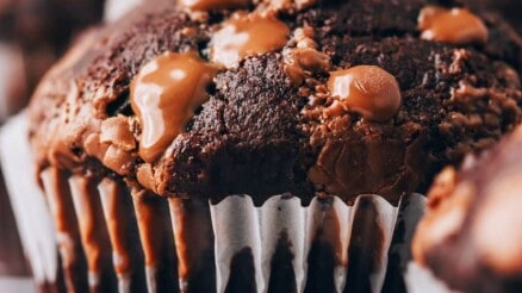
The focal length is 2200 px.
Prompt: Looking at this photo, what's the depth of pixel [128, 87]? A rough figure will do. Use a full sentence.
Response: The camera is separated from pixel [128, 87] by 306 millimeters.

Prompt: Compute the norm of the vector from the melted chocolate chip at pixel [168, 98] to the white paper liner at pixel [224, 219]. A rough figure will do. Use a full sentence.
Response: The 3D distance between the melted chocolate chip at pixel [168, 98] and the white paper liner at pixel [224, 219] comes to 18 millimeters.

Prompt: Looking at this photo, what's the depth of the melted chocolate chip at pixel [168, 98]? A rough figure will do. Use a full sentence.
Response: The distance from the camera to the melted chocolate chip at pixel [168, 98] is 297 millimeters.

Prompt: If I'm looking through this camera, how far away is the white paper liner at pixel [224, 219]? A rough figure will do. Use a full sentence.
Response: In camera coordinates, the white paper liner at pixel [224, 219] has a depth of 300 millimeters.

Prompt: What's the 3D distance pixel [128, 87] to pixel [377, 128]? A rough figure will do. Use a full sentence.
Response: The Euclidean distance from pixel [128, 87] to pixel [377, 128] measures 36 millimeters.

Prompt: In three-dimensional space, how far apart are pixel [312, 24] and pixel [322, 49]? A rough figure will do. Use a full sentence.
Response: The segment joining pixel [312, 24] and pixel [322, 49] has a length of 6 millimeters.

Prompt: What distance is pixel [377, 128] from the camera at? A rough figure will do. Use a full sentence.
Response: Pixel [377, 128] sits 296 millimeters from the camera.

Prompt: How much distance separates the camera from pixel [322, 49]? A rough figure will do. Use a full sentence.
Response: From where the picture was taken, pixel [322, 49] is about 304 millimeters away.

